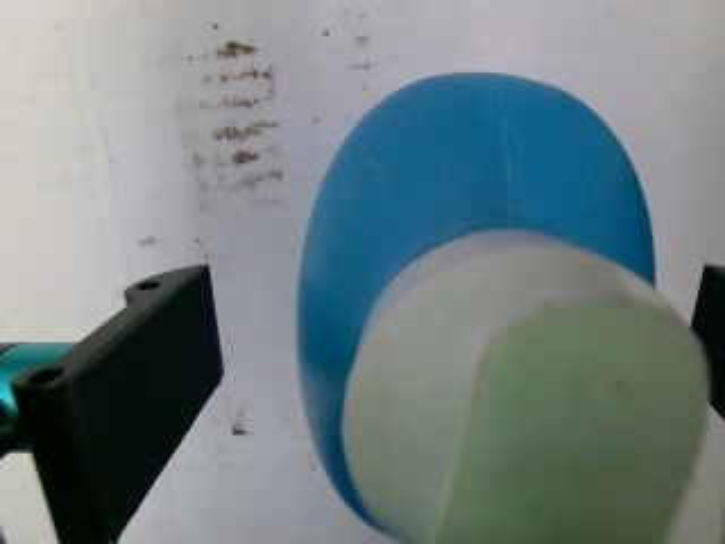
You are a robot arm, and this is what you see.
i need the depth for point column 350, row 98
The estimated depth of point column 350, row 98 from the camera is 21.7 centimeters.
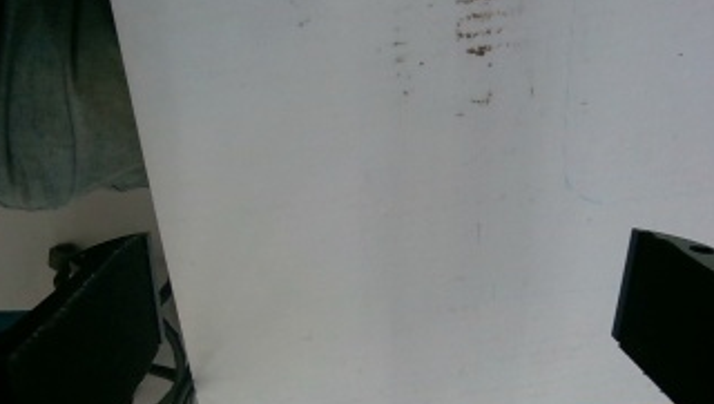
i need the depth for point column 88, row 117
The estimated depth of point column 88, row 117 from the camera is 42.1 centimeters.
